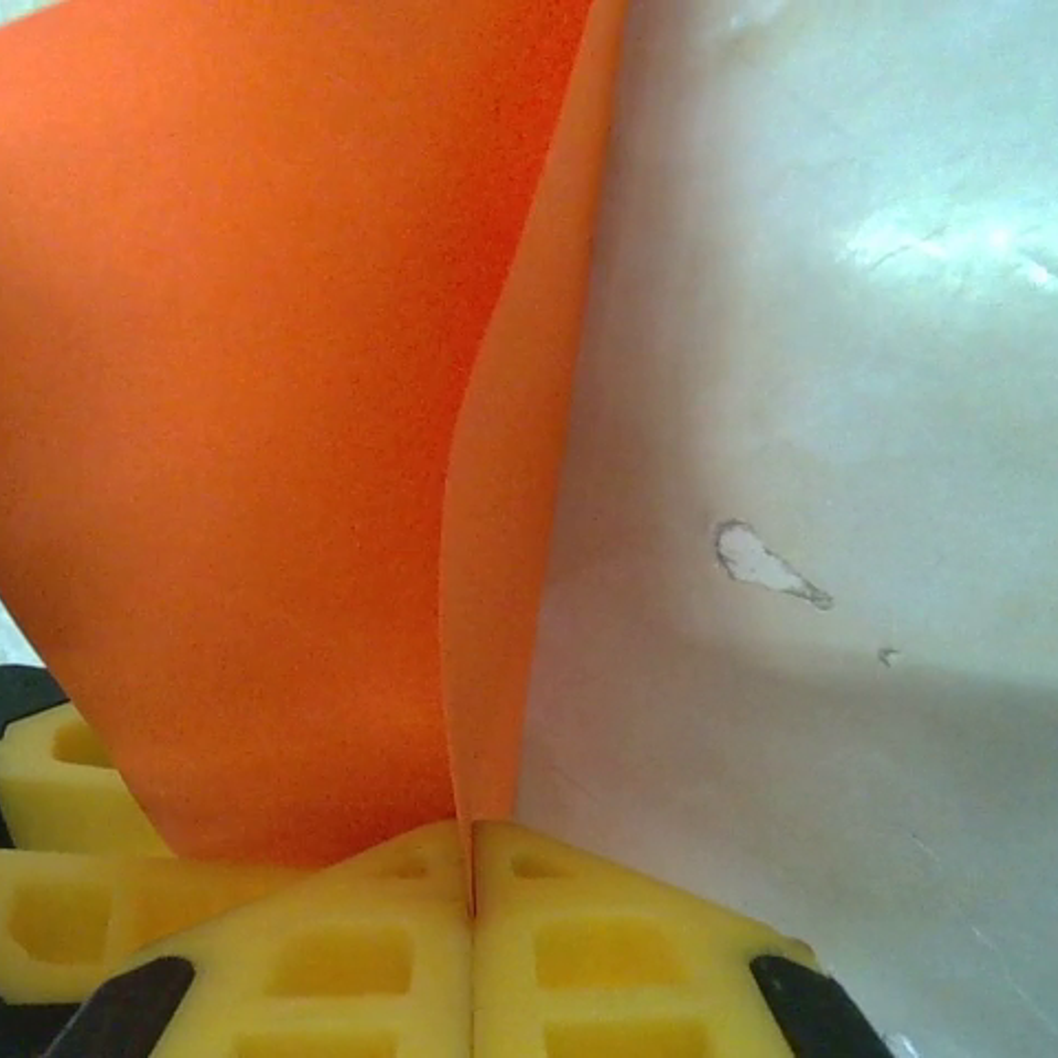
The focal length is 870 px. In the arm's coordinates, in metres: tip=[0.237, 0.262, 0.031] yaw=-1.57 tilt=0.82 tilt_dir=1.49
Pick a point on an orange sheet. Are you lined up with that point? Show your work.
Orange sheet: at (197, 287)
Going straight down, the gripper lands at: (599, 777)
Offset right in the picture ≈ -0.035 m
Offset up in the picture ≈ 0.058 m
Picture right, in the arm's axes = (cos(yaw), sin(yaw)) = (cos(-1.57), sin(-1.57)) = (0.001, -1.000)
Picture up, in the arm's axes = (-sin(yaw), cos(yaw)) = (1.000, 0.001)
Move = offset right × picture right + offset up × picture up = -0.035 × (0.001, -1.000) + 0.058 × (1.000, 0.001) = (0.058, 0.035) m
Target = tip + move = (0.237, 0.262) + (0.058, 0.035) = (0.295, 0.297) m
Distance to move = √(0.058² + 0.035²) = 0.068 m
Lined up (within 0.02 m)? 0.068 ≥ 0.02, so no
